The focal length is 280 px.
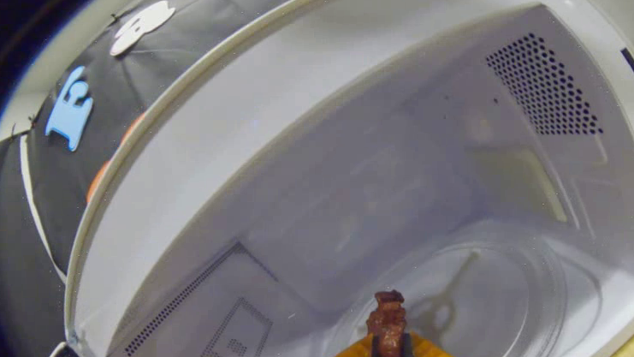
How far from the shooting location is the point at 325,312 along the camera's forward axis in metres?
0.31

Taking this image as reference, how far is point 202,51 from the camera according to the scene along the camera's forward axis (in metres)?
0.56

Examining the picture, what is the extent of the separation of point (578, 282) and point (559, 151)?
0.351ft

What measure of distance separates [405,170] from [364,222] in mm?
84

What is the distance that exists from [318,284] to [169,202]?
0.942 feet

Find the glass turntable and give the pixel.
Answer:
(506,300)

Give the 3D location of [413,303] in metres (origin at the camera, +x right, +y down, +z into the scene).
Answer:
(0.091, 0.137, 0.227)

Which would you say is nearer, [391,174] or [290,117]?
[290,117]

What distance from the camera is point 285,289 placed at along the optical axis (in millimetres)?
316

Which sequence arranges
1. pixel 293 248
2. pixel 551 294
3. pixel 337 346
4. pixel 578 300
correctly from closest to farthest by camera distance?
pixel 578 300
pixel 551 294
pixel 337 346
pixel 293 248

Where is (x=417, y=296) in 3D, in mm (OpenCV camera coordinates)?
(96, 132, 232)

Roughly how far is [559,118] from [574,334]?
0.14 m

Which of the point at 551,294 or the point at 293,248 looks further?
the point at 293,248

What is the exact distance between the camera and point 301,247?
31.9 cm

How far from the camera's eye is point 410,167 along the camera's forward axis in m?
0.30

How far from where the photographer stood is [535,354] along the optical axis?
0.09m

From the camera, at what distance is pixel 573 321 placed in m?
0.09

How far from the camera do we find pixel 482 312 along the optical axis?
156mm
